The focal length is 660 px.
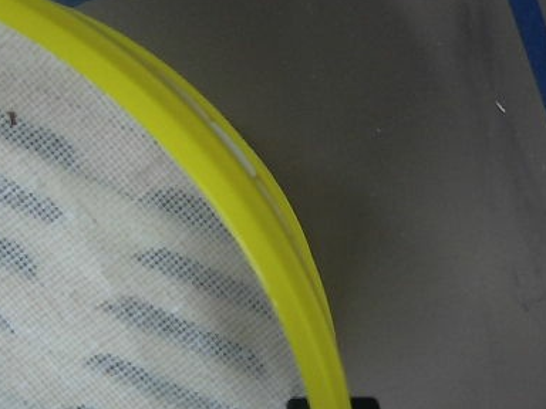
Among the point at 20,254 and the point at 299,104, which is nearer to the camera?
the point at 20,254

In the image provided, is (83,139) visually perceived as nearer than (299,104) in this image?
Yes

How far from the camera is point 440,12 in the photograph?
0.779 ft

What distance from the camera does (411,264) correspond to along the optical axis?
0.805 feet

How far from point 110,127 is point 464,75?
148 millimetres

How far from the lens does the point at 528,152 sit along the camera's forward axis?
0.788 feet

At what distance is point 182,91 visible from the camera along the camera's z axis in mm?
122

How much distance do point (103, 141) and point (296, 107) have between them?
0.11m

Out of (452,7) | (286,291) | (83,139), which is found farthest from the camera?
(452,7)

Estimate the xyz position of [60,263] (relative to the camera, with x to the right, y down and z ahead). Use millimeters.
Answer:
(-48, 13, 151)

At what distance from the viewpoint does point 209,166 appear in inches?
4.36

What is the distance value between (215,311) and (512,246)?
0.14 meters

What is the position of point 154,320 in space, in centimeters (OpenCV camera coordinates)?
(-2.7, 2.6, 15.1)

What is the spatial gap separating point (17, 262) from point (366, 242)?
132mm

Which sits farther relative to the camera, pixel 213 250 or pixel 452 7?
pixel 452 7

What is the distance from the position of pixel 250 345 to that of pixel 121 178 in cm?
4.7

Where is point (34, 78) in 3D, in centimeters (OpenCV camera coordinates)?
(-5.0, -2.6, 13.7)

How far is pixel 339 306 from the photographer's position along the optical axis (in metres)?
0.25

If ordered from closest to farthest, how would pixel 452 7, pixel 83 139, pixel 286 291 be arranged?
pixel 286 291 → pixel 83 139 → pixel 452 7

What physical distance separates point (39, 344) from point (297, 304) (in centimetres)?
7.3

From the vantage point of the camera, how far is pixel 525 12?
0.774 feet

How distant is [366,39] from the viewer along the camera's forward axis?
239 mm

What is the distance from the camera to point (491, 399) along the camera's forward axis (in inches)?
9.78
